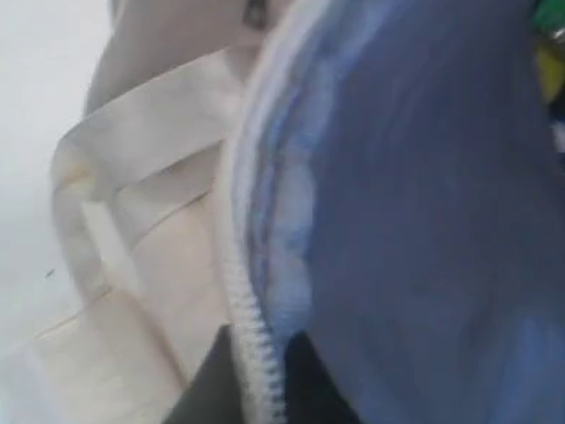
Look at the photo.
<question>Tell me the distance from the viewpoint to the surface at column 145, row 382. [millimeters] Tell me briefly.</question>
<answer>Around 350 millimeters.</answer>
<question>Is the camera more than 830 millimeters away from the surface at column 34, row 192?</question>
<answer>no</answer>
<question>Relative to the camera, is the surface at column 9, row 193 farther off than the surface at column 193, row 222?</question>
<answer>yes</answer>
<question>how far apart the surface at column 193, row 222 and the surface at column 141, row 401
[millimeters] Tell me briefly.</question>
<answer>Around 93 millimeters.</answer>
<question>Could you estimate how far the surface at column 141, row 401 is from the camera? [millimeters] Tell me briefly.</question>
<answer>346 millimeters from the camera.</answer>
<question>What's the camera's distance to the surface at column 106, row 169? [millimeters] Tell me briefly.</question>
<answer>Somewhere near 321 millimeters.</answer>
<question>Depth of the surface at column 15, row 68 from the viewer? [millimeters] Tell me briefly.</question>
<answer>It's about 449 millimeters away.</answer>
